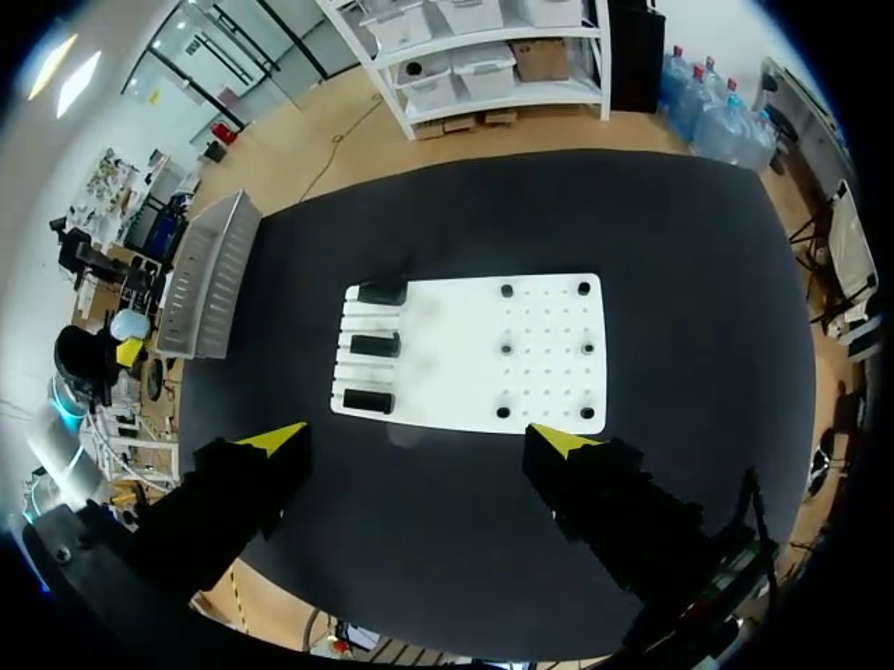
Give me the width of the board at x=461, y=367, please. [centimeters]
15.7 cm
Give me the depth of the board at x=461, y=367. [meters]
0.291 m
